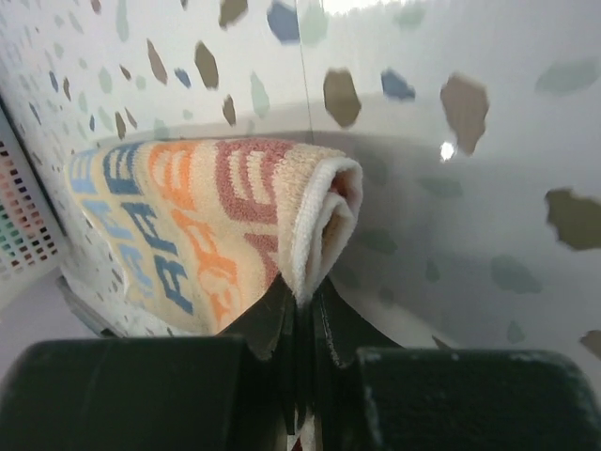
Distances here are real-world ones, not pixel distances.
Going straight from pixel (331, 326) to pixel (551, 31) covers 3.2 inches.
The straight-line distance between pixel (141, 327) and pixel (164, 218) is 11.1 inches.
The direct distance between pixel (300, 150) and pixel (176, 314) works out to 7.2 inches.
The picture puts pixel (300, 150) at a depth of 4.6 inches.
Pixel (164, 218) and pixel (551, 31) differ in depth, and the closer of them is pixel (551, 31).
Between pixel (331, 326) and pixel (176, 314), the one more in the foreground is pixel (331, 326).
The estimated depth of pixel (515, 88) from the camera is 3.5 inches.
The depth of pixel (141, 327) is 16.7 inches.
